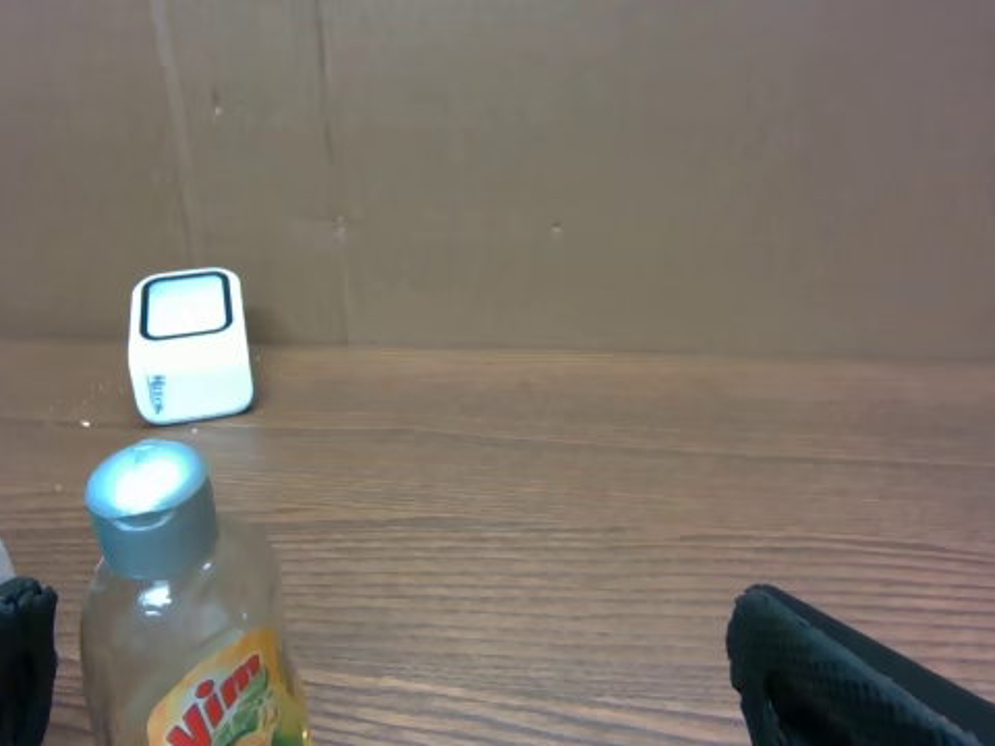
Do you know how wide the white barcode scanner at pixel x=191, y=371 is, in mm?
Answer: A gripper closing on the white barcode scanner at pixel x=191, y=371 needs an opening of about 86 millimeters.
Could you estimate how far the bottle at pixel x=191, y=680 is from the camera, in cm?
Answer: The bottle at pixel x=191, y=680 has a depth from the camera of 17.9 centimeters.
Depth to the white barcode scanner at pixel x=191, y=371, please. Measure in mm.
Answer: The white barcode scanner at pixel x=191, y=371 appears at a camera distance of 510 millimeters.
